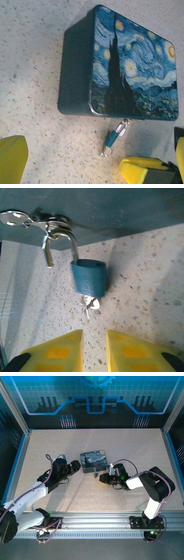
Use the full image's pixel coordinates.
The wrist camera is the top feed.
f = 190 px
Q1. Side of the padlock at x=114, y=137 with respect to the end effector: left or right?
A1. right

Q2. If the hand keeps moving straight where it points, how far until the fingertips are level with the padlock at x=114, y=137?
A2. 130 millimetres

